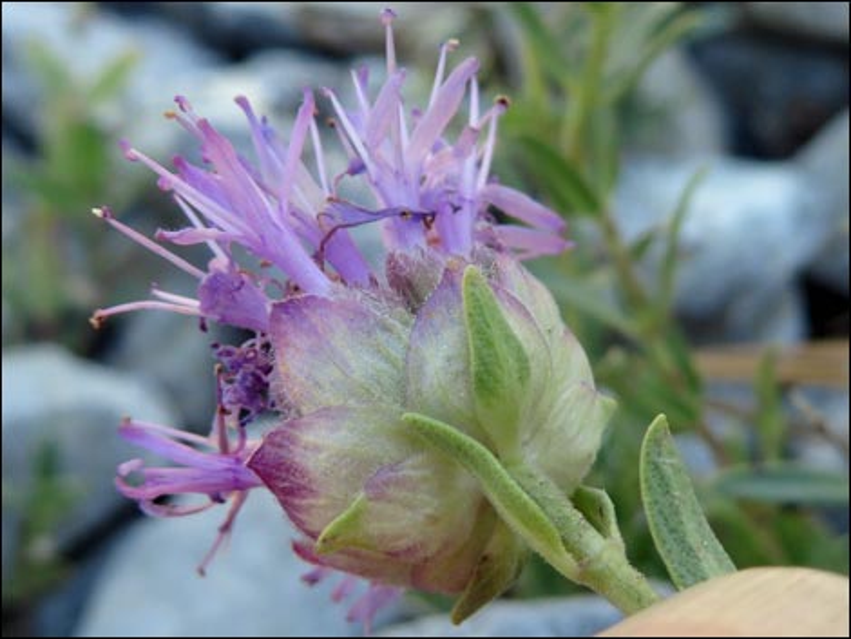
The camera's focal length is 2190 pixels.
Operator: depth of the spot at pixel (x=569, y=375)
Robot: About 5.6 in from the camera.
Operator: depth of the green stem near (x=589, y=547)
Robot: About 5.4 in from the camera.
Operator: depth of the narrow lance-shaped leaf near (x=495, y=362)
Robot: About 5.3 in from the camera.
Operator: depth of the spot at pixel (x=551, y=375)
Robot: About 5.6 in from the camera.
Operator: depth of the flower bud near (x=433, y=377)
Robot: About 5.4 in from the camera.
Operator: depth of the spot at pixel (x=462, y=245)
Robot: About 6.0 in from the camera.
